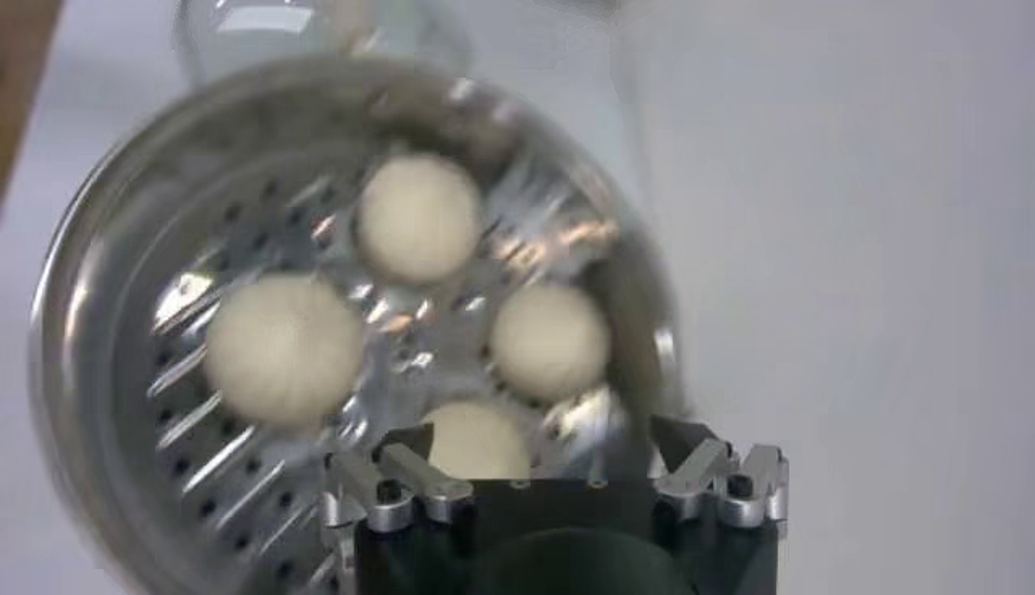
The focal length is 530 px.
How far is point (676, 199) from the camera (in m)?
0.641
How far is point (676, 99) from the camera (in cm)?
65.2
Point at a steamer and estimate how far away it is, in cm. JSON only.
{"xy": [97, 291], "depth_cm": 22.9}
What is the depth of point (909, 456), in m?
0.405
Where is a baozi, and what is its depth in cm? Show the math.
Pixel: (418, 217)
Edge pixels: (419, 154), (419, 282)
Size in the image = 282 - 154 = 128 px
Real size: about 7.7 cm
Depth = focal length * real size / size in the image = 530 * 7.7 / 128 = 31.9 cm
